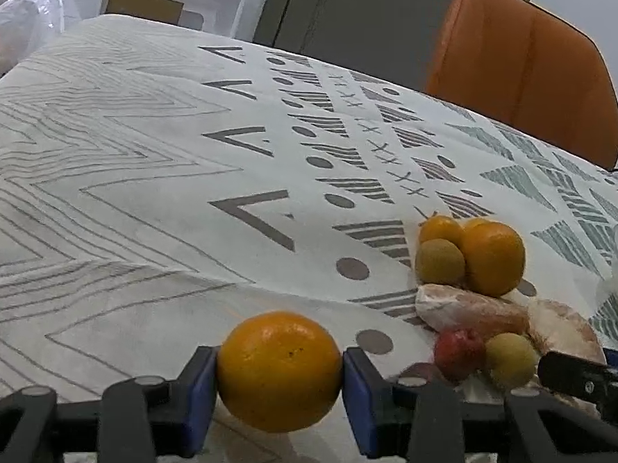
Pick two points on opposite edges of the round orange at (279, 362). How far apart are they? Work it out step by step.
Actual span: about 3.5 cm
Edge pixels: (279, 311), (279, 432)
Span in pixels = 432 - 311 = 121 px
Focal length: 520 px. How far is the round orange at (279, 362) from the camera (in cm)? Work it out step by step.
Distance from the camera = focal length * actual span / span in pixels = 520 * 3.5 / 121 = 15.0 cm
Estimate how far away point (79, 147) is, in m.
0.26
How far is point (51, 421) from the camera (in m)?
0.08
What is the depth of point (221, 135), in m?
0.32
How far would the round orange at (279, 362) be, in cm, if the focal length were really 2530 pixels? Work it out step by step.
Distance from the camera = focal length * actual span / span in pixels = 2530 * 3.5 / 121 = 73.2 cm
